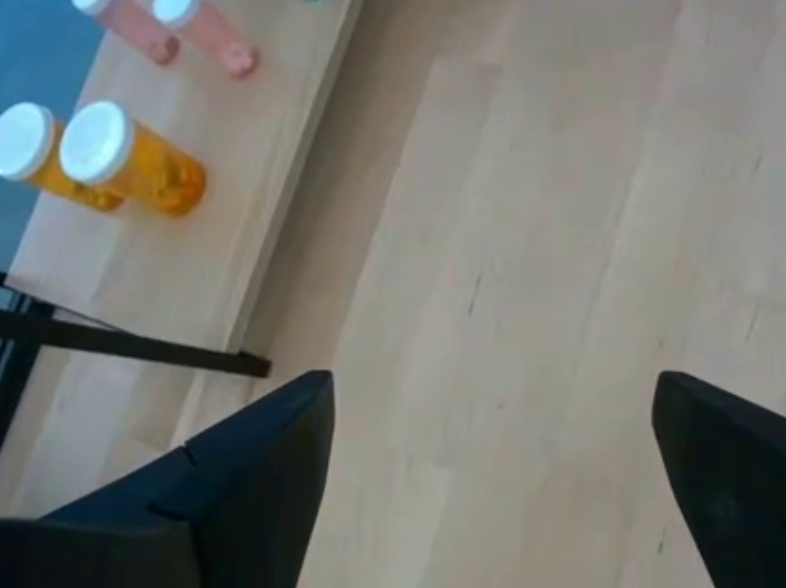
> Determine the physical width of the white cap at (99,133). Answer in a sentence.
In reality, the white cap at (99,133) is 0.044 m wide.
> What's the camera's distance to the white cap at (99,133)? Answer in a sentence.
The depth of the white cap at (99,133) is 0.316 m.
